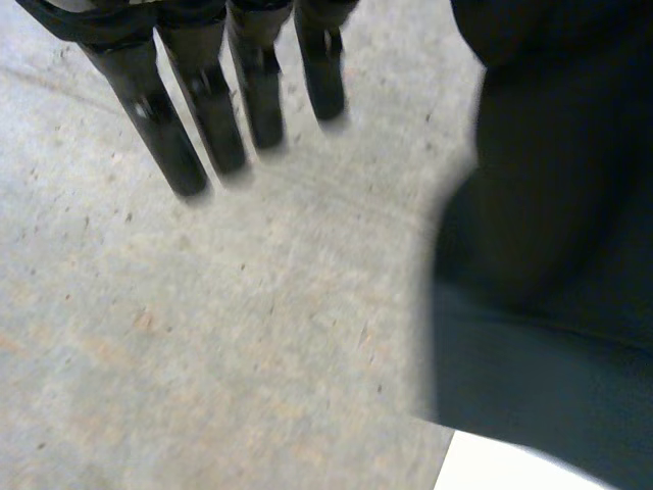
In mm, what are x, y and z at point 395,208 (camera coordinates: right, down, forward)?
(87, -51, 514)

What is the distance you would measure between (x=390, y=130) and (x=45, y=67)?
0.501m

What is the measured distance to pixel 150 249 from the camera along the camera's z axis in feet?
1.733

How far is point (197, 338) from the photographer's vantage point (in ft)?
1.674

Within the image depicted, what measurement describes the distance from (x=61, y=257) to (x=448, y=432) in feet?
1.791

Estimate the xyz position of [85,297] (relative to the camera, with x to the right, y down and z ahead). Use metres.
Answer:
(-0.321, 0.065, 0.526)

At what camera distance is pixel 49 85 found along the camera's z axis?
56.7 cm

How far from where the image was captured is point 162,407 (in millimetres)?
503

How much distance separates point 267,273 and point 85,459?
32.9cm

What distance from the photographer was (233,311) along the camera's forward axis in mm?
512

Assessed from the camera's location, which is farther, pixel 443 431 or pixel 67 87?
pixel 67 87

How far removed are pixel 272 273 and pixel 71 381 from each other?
29.6cm

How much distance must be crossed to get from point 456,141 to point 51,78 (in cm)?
57.5

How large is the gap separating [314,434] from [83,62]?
1.976 feet

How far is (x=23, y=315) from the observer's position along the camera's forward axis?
0.528m

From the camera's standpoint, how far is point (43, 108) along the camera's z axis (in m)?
0.563

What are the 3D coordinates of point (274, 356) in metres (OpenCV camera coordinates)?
(-0.066, 0.136, 0.501)

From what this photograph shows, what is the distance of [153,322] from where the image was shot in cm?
51.6

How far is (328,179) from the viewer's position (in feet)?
1.721
